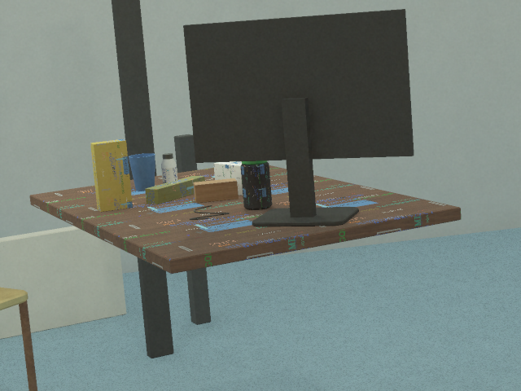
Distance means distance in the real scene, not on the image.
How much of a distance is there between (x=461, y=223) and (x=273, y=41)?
377.1 centimetres

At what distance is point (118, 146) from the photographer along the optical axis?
9.880 ft

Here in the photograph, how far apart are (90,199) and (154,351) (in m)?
1.428

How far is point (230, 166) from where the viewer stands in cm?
310.8

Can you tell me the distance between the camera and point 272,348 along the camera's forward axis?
4.542m

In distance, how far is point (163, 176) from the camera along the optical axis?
3325 mm

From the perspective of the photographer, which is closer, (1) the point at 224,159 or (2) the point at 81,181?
(1) the point at 224,159

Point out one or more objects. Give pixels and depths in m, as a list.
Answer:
- box (111, 175): 3.016 m
- block (216, 191): 3.035 m

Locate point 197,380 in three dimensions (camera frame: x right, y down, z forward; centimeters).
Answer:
(-22.7, 66.4, 424.0)

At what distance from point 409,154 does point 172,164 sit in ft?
3.006

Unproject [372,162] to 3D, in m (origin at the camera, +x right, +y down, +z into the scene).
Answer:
(0.581, -0.171, 6.115)

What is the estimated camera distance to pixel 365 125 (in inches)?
103.30

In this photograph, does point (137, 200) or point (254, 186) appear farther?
point (137, 200)

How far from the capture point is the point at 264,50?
104.98 inches

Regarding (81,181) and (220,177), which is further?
(81,181)

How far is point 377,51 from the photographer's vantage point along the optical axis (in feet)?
8.476

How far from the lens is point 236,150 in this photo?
2733 mm

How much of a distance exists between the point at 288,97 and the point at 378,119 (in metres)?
0.214
